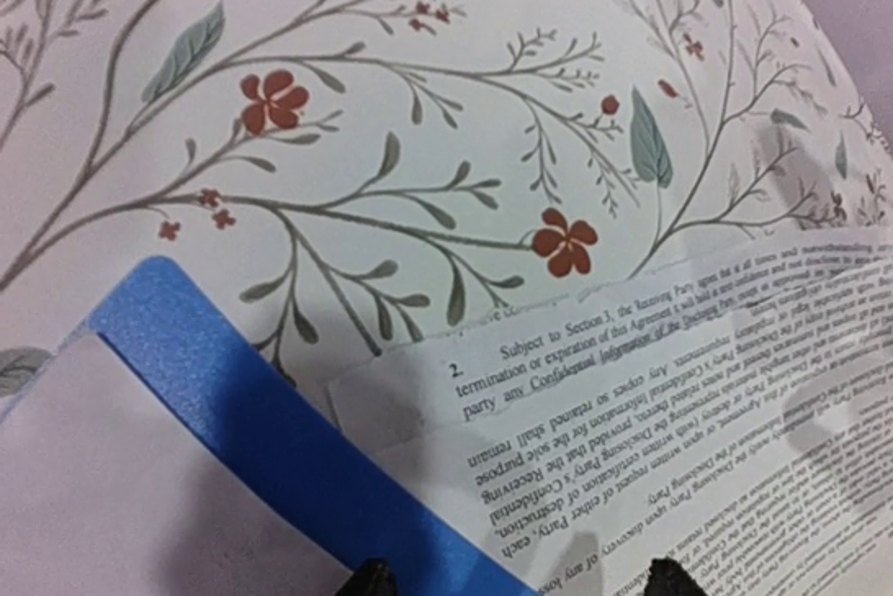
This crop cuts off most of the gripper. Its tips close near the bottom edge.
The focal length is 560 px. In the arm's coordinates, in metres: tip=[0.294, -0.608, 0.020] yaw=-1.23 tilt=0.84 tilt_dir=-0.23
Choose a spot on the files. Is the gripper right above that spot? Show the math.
Files: at (736, 439)
Where the gripper would land: (478, 571)
Offset right in the image: about 0.083 m
Offset up in the image: about 0.027 m
Image right, in the arm's axes = (cos(yaw), sin(yaw)) = (cos(-1.23), sin(-1.23)) = (0.334, -0.942)
Image up, in the arm's axes = (-sin(yaw), cos(yaw)) = (0.942, 0.334)
Move = offset right * image right + offset up * image up = 0.083 * (0.334, -0.942) + 0.027 * (0.942, 0.334) = (0.053, -0.069) m
Goal = tip + move = (0.294, -0.608) + (0.053, -0.069) = (0.347, -0.677) m
Distance to move = sqrt(0.053^2 + (-0.069)^2) = 0.087 m
Lined up (within 0.02 m)? 0.087 >= 0.02, so no
